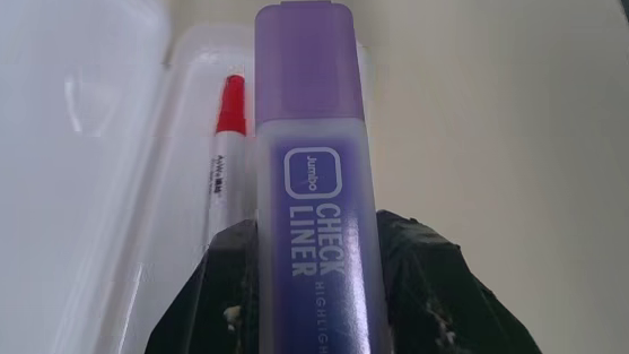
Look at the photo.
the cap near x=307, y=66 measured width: 1 inch
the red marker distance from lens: 7 inches
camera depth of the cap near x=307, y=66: 4 inches
